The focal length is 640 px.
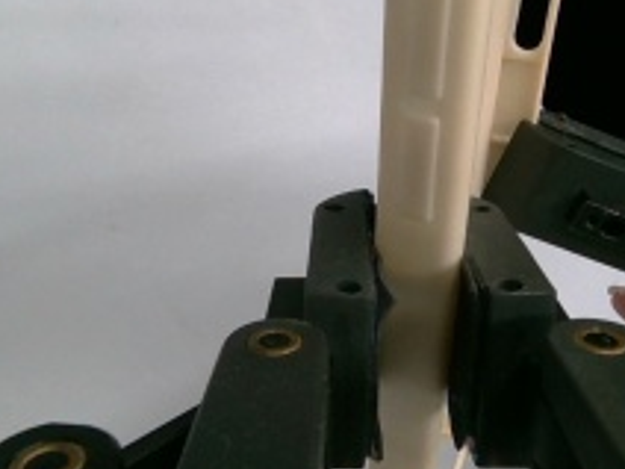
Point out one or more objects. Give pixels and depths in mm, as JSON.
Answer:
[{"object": "phone case", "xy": [420, 261], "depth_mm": 90}]

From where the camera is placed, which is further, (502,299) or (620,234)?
(620,234)

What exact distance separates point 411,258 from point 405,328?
0.01m

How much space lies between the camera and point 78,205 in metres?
0.22

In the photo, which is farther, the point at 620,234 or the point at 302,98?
the point at 302,98

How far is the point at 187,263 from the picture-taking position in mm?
235

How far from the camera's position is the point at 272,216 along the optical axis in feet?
0.89

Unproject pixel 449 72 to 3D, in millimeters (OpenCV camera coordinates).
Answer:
(17, -20, 78)

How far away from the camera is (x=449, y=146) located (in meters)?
0.08

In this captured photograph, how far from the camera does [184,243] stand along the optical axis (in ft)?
0.78

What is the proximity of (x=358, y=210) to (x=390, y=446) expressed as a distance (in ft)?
0.13

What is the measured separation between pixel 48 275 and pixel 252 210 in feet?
0.29

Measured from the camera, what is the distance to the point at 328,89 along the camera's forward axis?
1.084 ft

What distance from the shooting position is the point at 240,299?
0.796 ft

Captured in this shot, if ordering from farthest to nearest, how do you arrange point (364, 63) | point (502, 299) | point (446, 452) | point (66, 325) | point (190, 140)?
point (364, 63) > point (190, 140) > point (66, 325) > point (446, 452) > point (502, 299)

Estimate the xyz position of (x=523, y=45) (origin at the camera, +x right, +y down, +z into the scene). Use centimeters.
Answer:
(4.5, -4.0, 13.5)

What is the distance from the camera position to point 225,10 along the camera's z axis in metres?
0.30

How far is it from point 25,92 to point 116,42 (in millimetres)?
47
